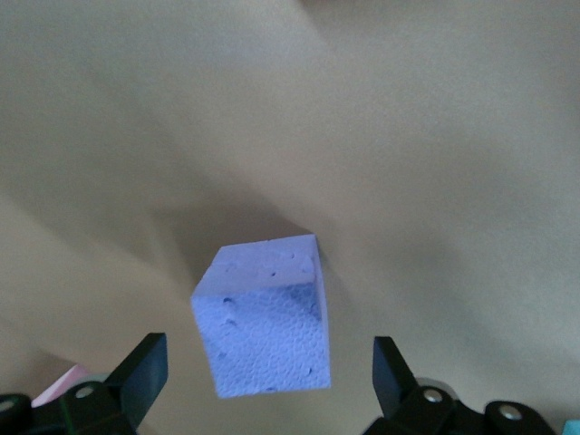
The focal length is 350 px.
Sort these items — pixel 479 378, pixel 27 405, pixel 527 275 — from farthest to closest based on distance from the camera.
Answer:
1. pixel 479 378
2. pixel 527 275
3. pixel 27 405

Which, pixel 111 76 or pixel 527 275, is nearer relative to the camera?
pixel 111 76

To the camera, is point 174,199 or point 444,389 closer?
point 444,389

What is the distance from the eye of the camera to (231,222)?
211mm

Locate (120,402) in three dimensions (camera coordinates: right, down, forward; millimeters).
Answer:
(-55, 58, 111)

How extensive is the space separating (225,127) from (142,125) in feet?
0.152

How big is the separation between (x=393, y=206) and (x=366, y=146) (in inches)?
1.52

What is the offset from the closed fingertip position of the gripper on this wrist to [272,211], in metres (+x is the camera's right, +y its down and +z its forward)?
(-0.002, -0.068, 0.043)

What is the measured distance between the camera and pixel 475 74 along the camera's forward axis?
7.04 inches

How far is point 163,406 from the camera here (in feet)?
0.861

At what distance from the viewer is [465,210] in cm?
20.3

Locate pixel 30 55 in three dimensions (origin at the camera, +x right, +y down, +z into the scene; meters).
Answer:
(-0.139, -0.088, 0.184)

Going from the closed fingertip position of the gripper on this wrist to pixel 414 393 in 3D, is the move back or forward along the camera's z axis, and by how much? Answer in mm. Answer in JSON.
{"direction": "back", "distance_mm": 57}

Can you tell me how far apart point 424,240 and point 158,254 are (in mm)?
164

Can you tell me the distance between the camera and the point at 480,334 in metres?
0.231

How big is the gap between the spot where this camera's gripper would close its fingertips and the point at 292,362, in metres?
0.011

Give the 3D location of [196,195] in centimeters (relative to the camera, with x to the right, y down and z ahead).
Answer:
(-5.7, -1.5, 20.6)

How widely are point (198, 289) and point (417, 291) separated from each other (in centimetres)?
13.6

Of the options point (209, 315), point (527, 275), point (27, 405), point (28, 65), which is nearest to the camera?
point (27, 405)

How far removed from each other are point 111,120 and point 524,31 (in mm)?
219

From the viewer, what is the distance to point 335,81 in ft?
0.599

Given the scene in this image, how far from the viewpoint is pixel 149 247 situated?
0.219m

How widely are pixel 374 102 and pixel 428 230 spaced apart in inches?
3.18

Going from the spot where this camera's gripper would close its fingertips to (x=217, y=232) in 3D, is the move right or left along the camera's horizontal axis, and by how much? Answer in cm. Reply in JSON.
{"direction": "left", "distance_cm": 3.5}

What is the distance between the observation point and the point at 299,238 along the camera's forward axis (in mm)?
207

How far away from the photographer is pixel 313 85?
0.603ft

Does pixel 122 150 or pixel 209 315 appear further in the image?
pixel 122 150
